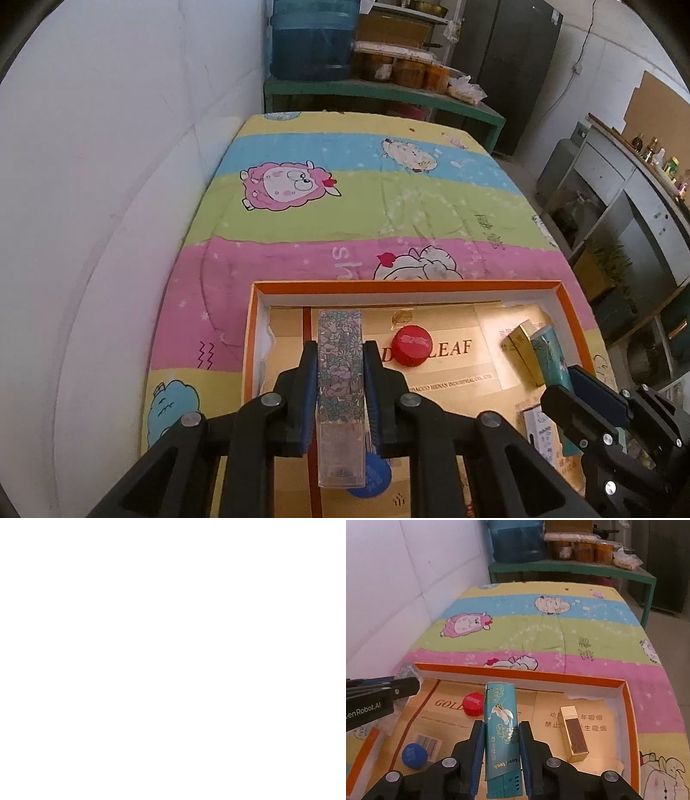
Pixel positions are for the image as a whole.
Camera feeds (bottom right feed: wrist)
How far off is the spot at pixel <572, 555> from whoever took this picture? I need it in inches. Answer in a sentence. The spot at pixel <572, 555> is at a depth of 31.2 inches.
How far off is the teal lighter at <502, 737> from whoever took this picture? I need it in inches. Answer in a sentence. The teal lighter at <502, 737> is at a depth of 4.3 inches.
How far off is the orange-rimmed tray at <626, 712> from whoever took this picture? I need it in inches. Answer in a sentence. The orange-rimmed tray at <626, 712> is at a depth of 7.2 inches.
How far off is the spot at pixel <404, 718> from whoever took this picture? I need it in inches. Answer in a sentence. The spot at pixel <404, 718> is at a depth of 8.4 inches.
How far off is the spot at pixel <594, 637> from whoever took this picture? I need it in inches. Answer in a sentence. The spot at pixel <594, 637> is at a depth of 13.1 inches.
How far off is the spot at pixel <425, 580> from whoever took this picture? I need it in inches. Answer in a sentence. The spot at pixel <425, 580> is at a depth of 16.2 inches.
